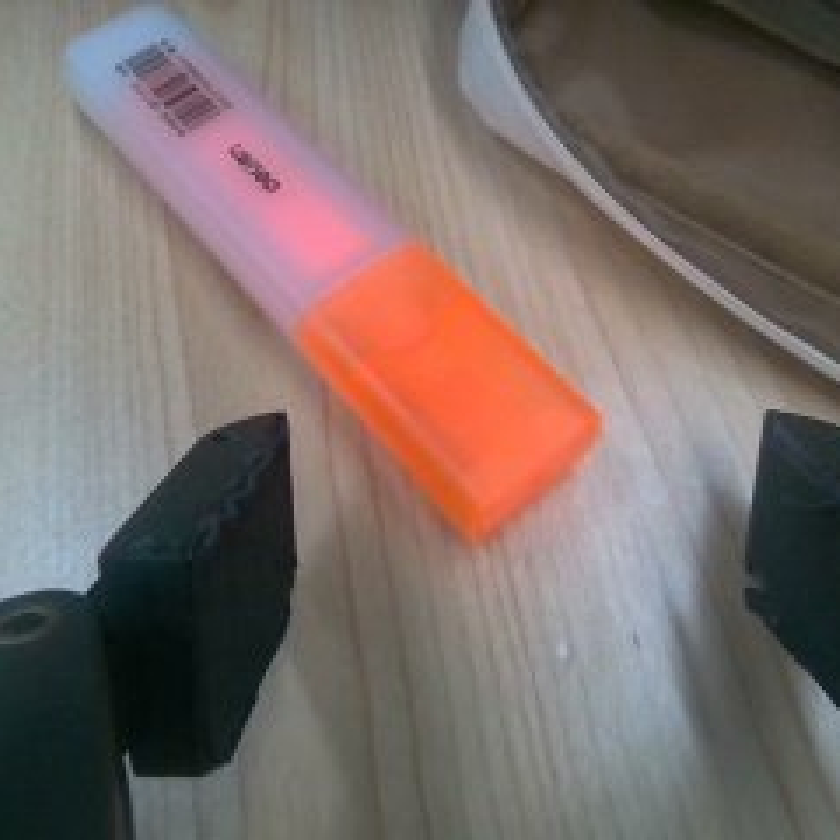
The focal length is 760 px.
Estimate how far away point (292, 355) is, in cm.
12.3
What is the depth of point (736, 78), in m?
0.140
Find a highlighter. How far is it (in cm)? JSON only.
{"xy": [477, 414], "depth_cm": 10.2}
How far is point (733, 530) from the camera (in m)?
0.108
